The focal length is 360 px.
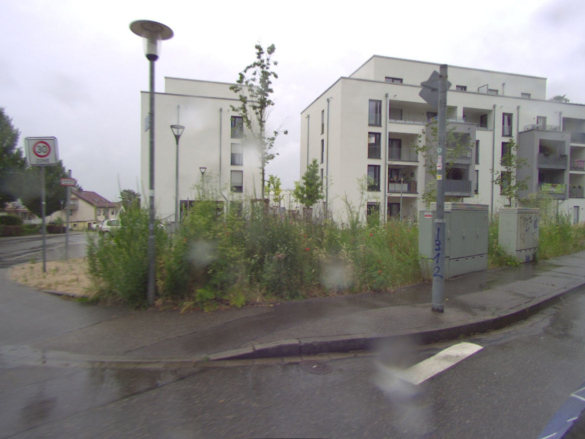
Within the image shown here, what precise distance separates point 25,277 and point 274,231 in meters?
5.50

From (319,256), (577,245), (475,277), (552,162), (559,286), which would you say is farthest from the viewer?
(552,162)

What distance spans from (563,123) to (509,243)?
37853 millimetres

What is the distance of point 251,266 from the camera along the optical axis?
606 cm

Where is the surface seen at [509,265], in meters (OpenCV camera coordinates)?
(5.96, 1.21, 10.03)

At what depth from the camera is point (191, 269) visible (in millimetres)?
5493

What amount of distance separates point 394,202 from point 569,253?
22846mm

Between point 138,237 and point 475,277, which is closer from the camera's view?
point 138,237

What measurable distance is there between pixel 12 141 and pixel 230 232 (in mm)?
32096

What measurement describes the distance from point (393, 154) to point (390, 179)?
9.78 feet

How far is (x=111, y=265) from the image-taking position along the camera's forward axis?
5.65 meters

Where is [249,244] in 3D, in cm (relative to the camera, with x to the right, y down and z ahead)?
(-76, 42, 647)

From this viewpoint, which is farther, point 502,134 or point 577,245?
point 502,134

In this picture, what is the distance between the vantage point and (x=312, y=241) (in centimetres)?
685

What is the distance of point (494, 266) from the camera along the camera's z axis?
950 cm

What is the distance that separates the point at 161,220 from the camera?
6258mm

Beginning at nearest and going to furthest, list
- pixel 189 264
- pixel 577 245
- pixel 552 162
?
pixel 189 264, pixel 577 245, pixel 552 162

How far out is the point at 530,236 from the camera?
11101 millimetres

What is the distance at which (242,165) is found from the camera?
133 ft

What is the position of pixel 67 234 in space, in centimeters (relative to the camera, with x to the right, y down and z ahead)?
(-671, 42, 1080)

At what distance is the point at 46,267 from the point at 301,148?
37785 millimetres

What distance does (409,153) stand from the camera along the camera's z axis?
36518 millimetres
